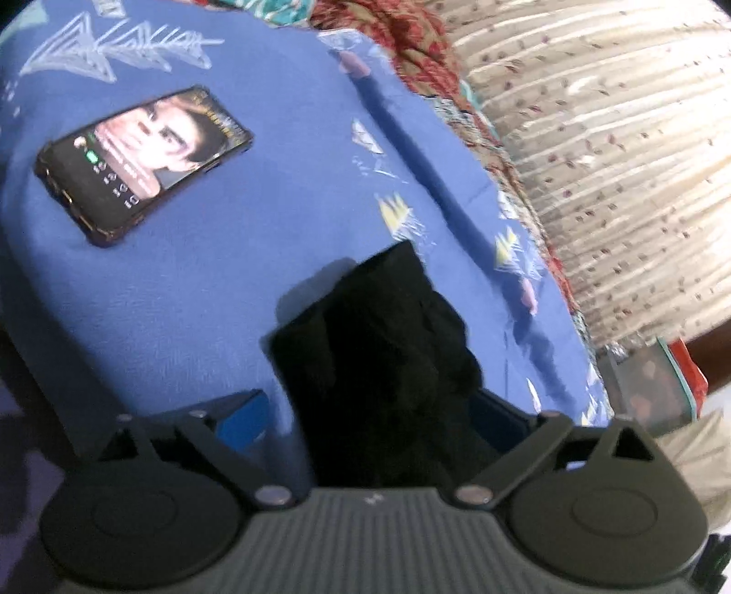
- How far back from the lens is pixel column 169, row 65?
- ~6.7 inches.
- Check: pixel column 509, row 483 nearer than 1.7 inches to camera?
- Nope.
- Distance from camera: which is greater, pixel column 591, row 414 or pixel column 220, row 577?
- Pixel column 591, row 414.
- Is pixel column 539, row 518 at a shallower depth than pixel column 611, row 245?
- Yep.
